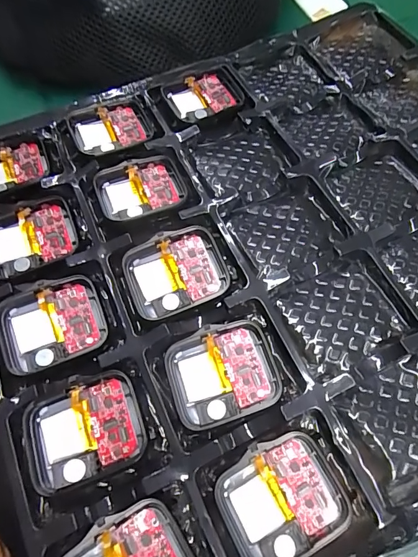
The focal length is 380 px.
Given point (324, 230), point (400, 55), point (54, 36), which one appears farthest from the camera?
point (54, 36)

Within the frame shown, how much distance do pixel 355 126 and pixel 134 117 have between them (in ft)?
0.41

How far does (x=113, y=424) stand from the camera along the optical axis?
14.9 centimetres

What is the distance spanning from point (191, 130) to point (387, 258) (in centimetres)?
12.2

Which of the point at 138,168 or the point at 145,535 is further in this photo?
the point at 138,168

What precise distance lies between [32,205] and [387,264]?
17.3cm

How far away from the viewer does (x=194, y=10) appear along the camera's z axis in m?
0.27

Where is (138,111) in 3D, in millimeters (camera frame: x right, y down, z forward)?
(-40, -95, 220)

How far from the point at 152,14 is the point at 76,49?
0.06m

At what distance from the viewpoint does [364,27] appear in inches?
9.84

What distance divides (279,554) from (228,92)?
22.5 centimetres

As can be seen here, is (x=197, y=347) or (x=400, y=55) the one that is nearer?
(x=197, y=347)

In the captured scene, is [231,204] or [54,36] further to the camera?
[54,36]

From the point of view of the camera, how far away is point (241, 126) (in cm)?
21.6

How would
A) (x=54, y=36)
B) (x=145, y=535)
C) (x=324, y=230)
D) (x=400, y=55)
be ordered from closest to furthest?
(x=145, y=535) < (x=324, y=230) < (x=400, y=55) < (x=54, y=36)

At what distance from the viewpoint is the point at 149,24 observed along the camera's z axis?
0.855 ft

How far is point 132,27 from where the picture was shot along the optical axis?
259mm

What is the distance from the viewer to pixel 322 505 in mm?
136

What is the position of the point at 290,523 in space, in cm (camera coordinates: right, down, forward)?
(3.0, 8.8, 13.5)

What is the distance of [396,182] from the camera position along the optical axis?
0.20 meters

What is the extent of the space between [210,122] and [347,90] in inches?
3.49

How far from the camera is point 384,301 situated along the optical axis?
167 millimetres

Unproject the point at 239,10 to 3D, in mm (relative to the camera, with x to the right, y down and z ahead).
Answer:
(23, -197, 282)
